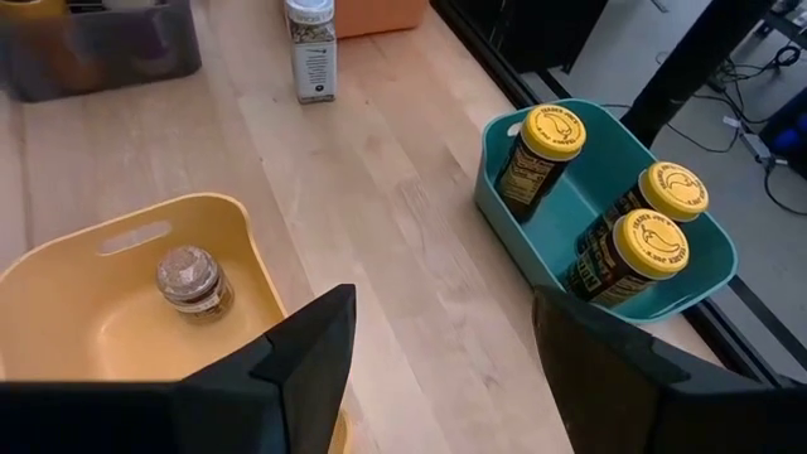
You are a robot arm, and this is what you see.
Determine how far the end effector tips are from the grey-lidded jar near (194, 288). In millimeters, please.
It measures 216 millimeters.
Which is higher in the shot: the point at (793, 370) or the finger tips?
In the shot, the finger tips appear higher than the point at (793, 370).
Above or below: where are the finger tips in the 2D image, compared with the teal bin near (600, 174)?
In the 2D image, the finger tips are below the teal bin near (600, 174).
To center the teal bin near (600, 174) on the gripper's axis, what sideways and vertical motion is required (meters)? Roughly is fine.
Go 0.18 meters to the right and 0.04 meters down.
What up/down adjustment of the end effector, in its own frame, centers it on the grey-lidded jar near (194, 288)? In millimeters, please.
Go 74 millimeters down.
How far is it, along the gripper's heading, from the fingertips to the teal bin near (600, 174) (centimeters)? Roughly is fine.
About 31 centimeters along the axis.
